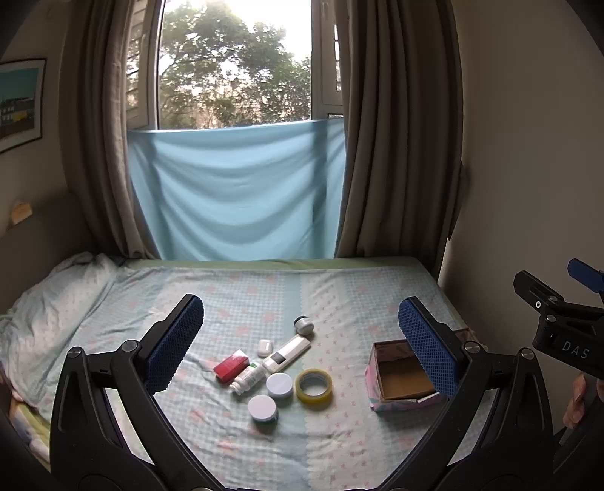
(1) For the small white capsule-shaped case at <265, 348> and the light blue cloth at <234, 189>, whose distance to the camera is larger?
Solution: The light blue cloth.
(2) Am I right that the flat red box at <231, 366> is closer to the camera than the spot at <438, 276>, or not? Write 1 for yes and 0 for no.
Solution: 1
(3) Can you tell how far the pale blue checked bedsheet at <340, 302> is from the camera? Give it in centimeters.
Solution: 83.5 centimeters.
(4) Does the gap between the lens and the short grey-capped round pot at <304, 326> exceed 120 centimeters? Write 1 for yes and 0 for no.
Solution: 0
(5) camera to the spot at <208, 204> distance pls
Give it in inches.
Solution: 45.6 inches.
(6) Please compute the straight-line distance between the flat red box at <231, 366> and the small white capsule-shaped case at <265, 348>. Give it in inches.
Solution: 5.0 inches.
